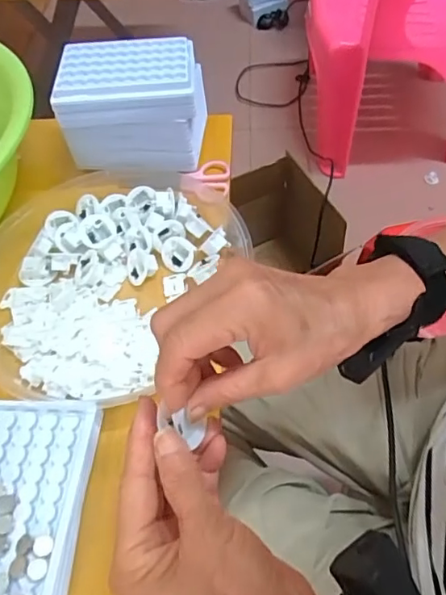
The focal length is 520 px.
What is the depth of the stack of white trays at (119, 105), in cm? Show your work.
Opposite edges: (51, 104), (206, 105)
Physical size ≈ 15.9 cm
Apparent size = √((206 − 51)² + (105 − 104)²) = 155 px
Depth = focal length × physical size / apparent size = 520 × 15.9 / 155 = 53.3 cm
